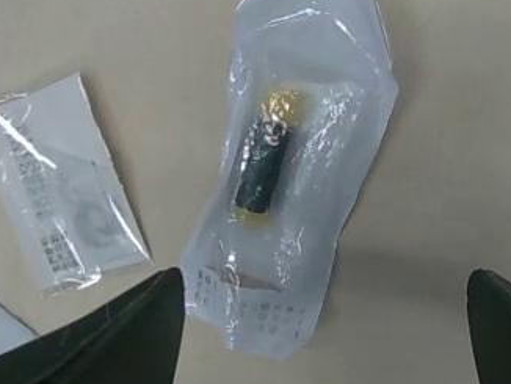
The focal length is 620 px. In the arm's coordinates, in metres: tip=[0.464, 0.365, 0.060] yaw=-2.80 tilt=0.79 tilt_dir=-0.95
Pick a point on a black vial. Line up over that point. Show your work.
Black vial: at (264, 160)
Spot straight below the gripper: (361, 255)
Offset right in the image ≈ -0.028 m
Offset up in the image ≈ 0.028 m
Image right, in the arm's axes = (cos(yaw), sin(yaw)) = (cos(-2.80), sin(-2.80)) = (-0.942, -0.335)
Image up, in the arm's axes = (-sin(yaw), cos(yaw)) = (0.335, -0.942)
Move = offset right * image right + offset up * image up = -0.028 * (-0.942, -0.335) + 0.028 * (0.335, -0.942) = (0.036, -0.017) m
New position = tip + move = (0.464, 0.365) + (0.036, -0.017) = (0.500, 0.348) m
Distance to move = sqrt(0.036^2 + (-0.017)^2) = 0.040 m
Lined up before moving (within 0.02 m)? 0.040 >= 0.02, so no
